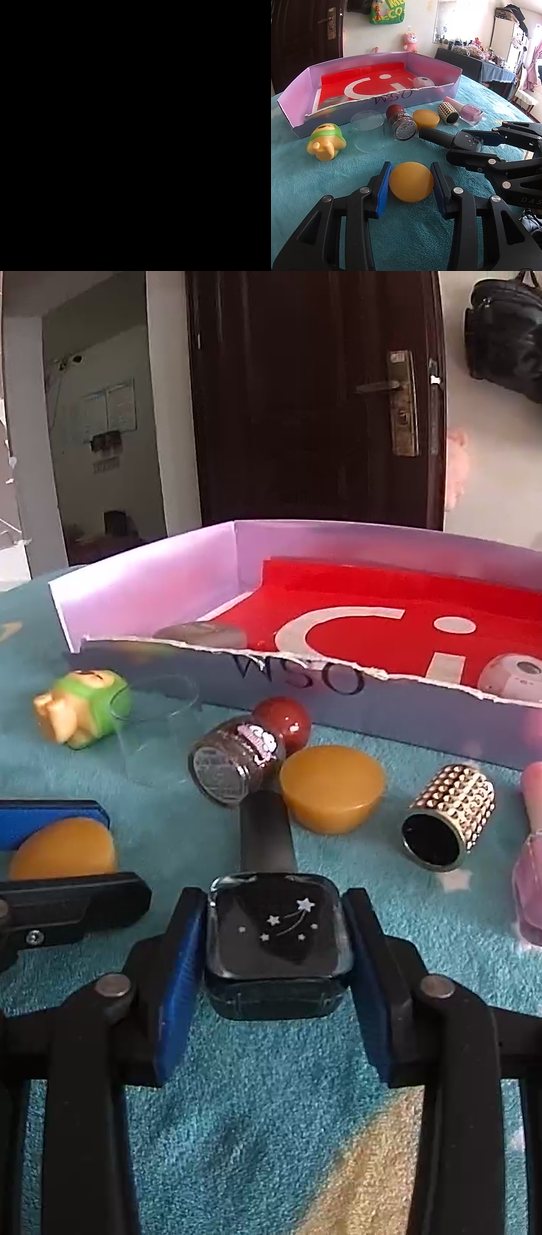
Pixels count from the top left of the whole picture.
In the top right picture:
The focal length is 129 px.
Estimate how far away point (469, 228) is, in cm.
4.4
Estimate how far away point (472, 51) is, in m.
1.159
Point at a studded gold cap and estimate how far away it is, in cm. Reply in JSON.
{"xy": [448, 113], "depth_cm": 17.4}
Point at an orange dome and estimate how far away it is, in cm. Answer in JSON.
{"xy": [411, 182], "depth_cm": 9.6}
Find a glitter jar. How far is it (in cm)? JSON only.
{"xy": [403, 125], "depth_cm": 14.2}
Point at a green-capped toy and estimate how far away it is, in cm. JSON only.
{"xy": [326, 141], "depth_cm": 10.4}
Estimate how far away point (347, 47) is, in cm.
88.9
